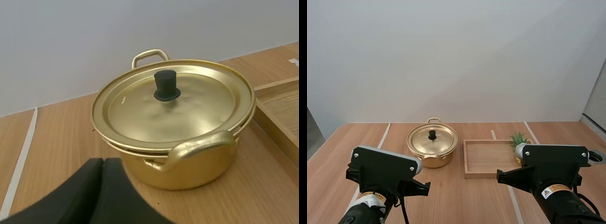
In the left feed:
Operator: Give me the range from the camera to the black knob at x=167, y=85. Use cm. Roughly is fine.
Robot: Maybe 27cm.
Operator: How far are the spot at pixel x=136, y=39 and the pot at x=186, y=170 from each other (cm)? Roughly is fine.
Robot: The distance is about 28cm.
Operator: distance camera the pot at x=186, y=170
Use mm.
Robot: 246mm.
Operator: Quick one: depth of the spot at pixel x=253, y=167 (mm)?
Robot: Somewhere near 288mm.
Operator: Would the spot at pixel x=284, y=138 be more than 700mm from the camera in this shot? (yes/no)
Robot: No.
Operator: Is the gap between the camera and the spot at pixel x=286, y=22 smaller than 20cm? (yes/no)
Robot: No.
